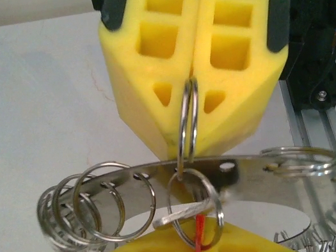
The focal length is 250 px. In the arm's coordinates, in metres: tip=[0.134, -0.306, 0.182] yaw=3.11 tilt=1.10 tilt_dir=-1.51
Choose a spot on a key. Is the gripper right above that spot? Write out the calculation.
Key: at (198, 241)
Where the gripper would land: (200, 230)
Gap right in the picture ≈ 0.003 m
Gap up in the picture ≈ -0.010 m
Picture right, in the arm's axes = (cos(yaw), sin(yaw)) = (cos(3.11), sin(3.11)) = (-1.000, 0.032)
Picture up, in the arm's axes = (-sin(yaw), cos(yaw)) = (-0.032, -1.000)
Move = gap right × picture right + gap up × picture up = 0.003 × (-1.000, 0.032) + (-0.010) × (-0.032, -1.000) = (-0.003, 0.010) m
Target = tip + move = (0.134, -0.306) + (-0.003, 0.010) = (0.131, -0.296) m
Distance to move = √((-0.003)² + 0.010²) = 0.010 m
Lined up (within 0.02 m)? 0.010 < 0.02, so yes
